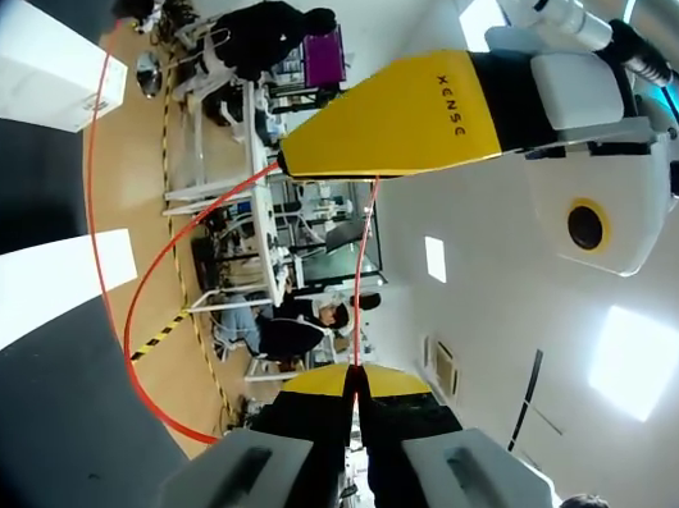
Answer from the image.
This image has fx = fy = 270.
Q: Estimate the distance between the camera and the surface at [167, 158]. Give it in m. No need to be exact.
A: The surface at [167, 158] sits about 1.7 metres away.
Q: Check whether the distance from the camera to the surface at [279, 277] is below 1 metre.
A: Nope
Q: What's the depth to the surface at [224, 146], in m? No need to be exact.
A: Depth: 3.1 metres.
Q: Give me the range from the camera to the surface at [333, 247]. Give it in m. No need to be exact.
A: The surface at [333, 247] sits about 2.0 metres away.
